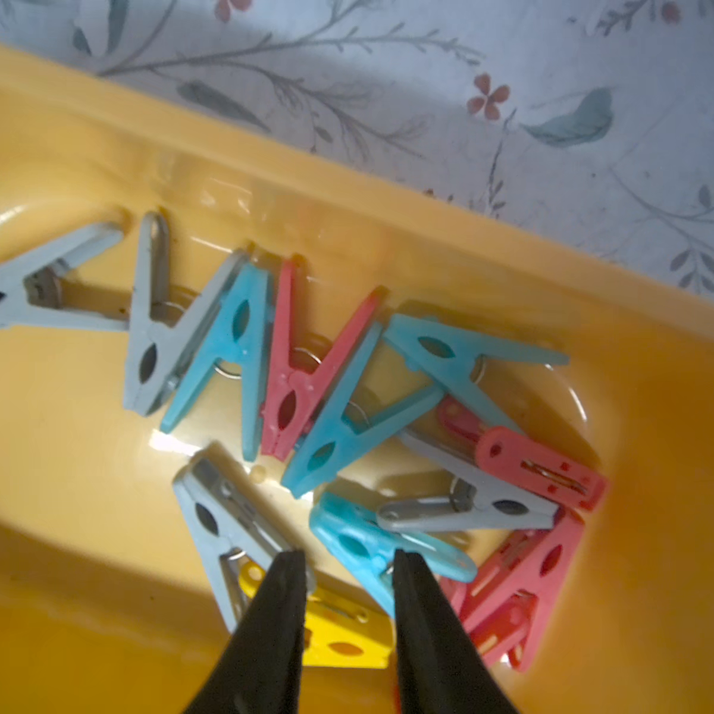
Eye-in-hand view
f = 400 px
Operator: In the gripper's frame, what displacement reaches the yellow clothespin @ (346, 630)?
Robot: 1 millimeter to the left, 51 millimeters down, 18 millimeters forward
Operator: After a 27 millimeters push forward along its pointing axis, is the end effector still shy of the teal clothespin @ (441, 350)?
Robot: yes
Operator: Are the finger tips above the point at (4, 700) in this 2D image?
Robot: yes
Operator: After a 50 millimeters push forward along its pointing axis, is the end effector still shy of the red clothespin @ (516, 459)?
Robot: no
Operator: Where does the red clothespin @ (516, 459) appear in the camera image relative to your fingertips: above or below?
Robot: above
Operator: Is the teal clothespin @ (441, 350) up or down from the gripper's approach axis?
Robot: up
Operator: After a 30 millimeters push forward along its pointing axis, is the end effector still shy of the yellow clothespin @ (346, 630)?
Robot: no
